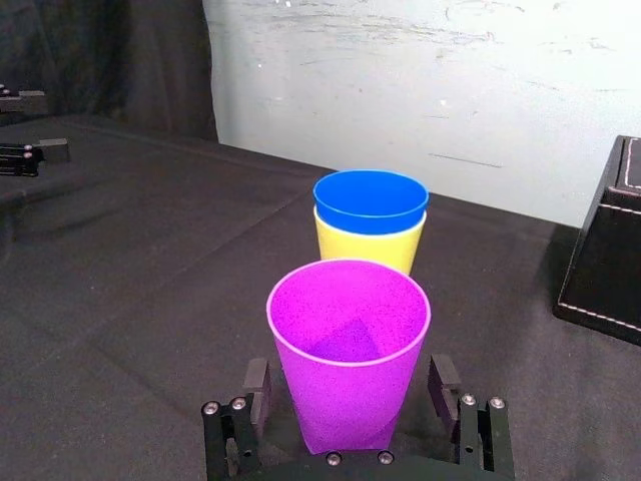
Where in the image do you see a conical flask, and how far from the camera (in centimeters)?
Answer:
I don't see any conical flask in this image.
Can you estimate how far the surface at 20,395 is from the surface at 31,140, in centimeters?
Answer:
My estimate is 54.4 cm.
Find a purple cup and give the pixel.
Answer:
349,351
